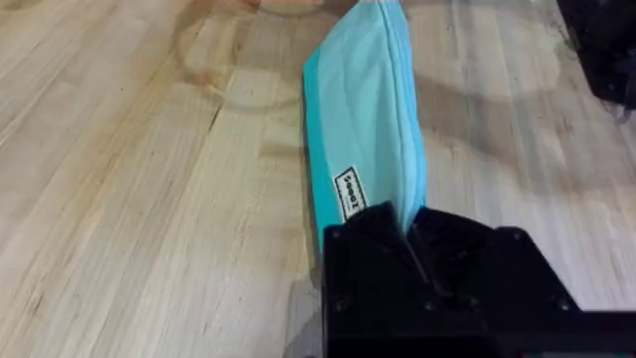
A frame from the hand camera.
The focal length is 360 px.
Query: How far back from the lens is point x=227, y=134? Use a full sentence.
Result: The estimated depth of point x=227, y=134 from the camera is 30.0 cm.
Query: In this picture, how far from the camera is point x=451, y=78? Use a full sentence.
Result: In this image, the depth of point x=451, y=78 is roughly 38.1 cm.
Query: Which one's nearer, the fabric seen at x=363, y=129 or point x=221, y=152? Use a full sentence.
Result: Looking at the fabric seen at x=363, y=129 and point x=221, y=152, what sits nearer the lens is the fabric seen at x=363, y=129.
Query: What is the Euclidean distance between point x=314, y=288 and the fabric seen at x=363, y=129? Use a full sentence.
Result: The estimated distance from the fabric seen at x=363, y=129 to point x=314, y=288 is 11.0 cm.
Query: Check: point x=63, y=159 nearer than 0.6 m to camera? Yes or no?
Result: Yes
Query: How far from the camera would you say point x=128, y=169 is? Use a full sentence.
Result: The estimated depth of point x=128, y=169 from the camera is 27.0 cm.
